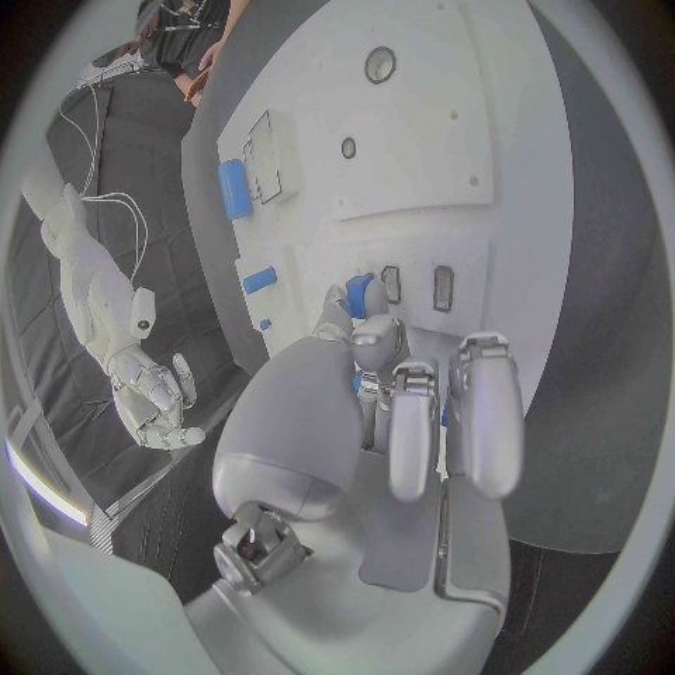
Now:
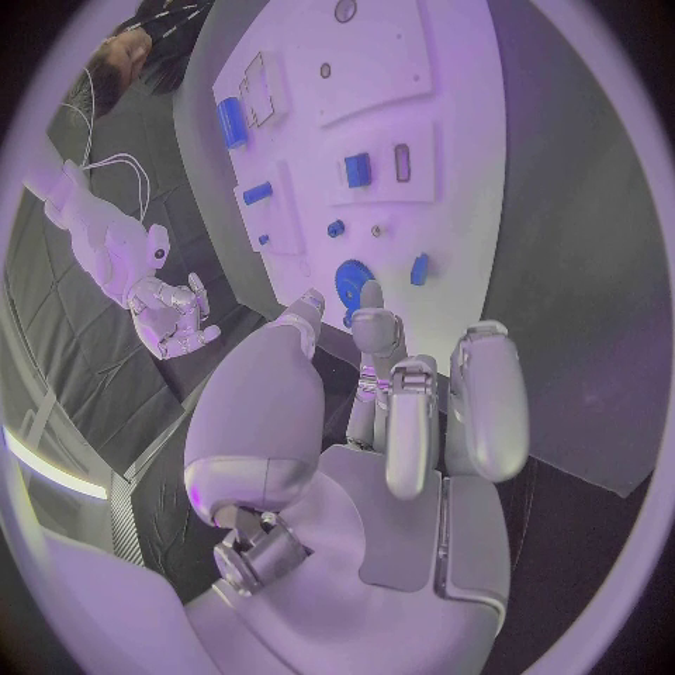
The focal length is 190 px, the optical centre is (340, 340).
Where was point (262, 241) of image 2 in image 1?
[263, 325]
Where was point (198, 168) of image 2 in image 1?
[201, 223]
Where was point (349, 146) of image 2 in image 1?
[374, 253]
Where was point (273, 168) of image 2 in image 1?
[278, 252]
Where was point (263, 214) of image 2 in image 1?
[265, 299]
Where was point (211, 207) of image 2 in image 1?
[212, 267]
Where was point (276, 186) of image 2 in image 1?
[281, 272]
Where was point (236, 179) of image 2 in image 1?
[239, 252]
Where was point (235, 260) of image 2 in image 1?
[234, 327]
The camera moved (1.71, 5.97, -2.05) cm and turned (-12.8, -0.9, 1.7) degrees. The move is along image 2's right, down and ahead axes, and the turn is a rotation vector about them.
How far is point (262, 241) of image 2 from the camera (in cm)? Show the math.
Same point in image 1: (263, 325)
Lens distortion: too large to triangulate
Estimated depth ≈ 27.8 cm
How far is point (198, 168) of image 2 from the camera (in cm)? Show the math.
Same point in image 1: (201, 223)
Lens distortion: too large to triangulate
Estimated depth ≈ 34.3 cm
